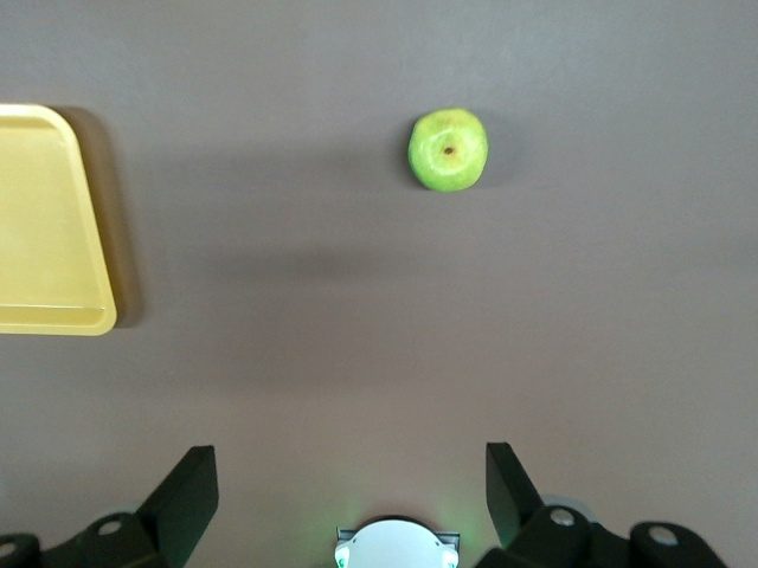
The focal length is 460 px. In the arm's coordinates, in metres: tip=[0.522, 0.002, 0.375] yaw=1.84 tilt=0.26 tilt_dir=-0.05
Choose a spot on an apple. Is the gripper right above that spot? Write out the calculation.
Apple: pixel (448, 150)
Spot straight below the gripper: (396, 221)
Error right in the image ≈ 0.050 m
Error up in the image ≈ 0.082 m
Image right, in the arm's axes = (cos(yaw), sin(yaw)) = (cos(1.84), sin(1.84)) = (-0.266, 0.964)
Image up, in the arm's axes = (-sin(yaw), cos(yaw)) = (-0.964, -0.266)
Move = error right × image right + error up × image up = 0.050 × (-0.266, 0.964) + 0.082 × (-0.964, -0.266) = (-0.092, 0.026) m
Target = tip + move = (0.522, 0.002) + (-0.092, 0.026) = (0.430, 0.028) m
Length of the move = √((-0.092)² + 0.026²) = 0.096 m
Lined up (within 0.02 m)? 0.096 ≥ 0.02, so no
